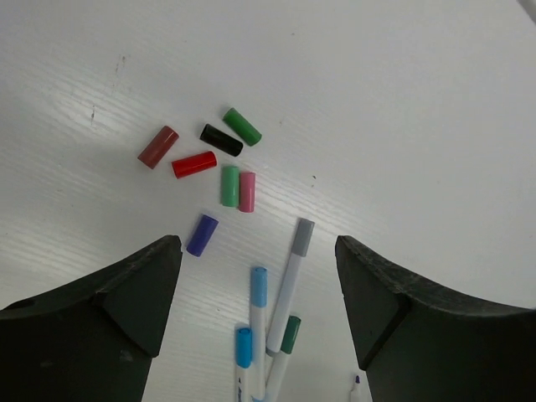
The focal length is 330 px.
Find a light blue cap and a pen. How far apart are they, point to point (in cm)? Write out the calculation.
Light blue cap: at (260, 280), depth ≈ 26.6 cm
Pen: at (304, 232), depth ≈ 27.7 cm
Difference across the image ≈ 5.3 cm
Depth difference = 27.7 - 26.6 = 1.1 cm
Straight-line distance = √(difference across the image² + depth difference²) = √(5.3² + 1.1²) = 5.4 cm
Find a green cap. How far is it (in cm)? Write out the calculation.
Position in the image: (293, 326)
Opposite edges: (285, 353), (295, 317)
Size in the image = √((295 - 285)² + (353 - 317)²) = 37 px
True size ≈ 3.3 cm
Depth = focal length × true size / size in the image = 330 × 3.3 / 37 = 29.4 cm
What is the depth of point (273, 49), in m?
0.25
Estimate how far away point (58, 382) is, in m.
0.07
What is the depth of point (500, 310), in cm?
6.4
